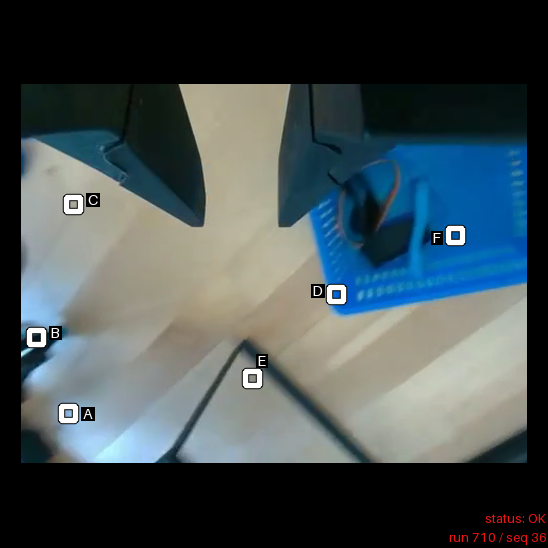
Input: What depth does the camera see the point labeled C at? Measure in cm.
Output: 32.7 cm
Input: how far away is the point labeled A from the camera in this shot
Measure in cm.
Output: 40.6 cm
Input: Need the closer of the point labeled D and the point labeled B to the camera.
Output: The point labeled D
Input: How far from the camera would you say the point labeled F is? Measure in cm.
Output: 26.5 cm
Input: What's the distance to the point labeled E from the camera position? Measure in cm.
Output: 34.0 cm
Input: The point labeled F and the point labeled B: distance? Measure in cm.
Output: 41.3 cm
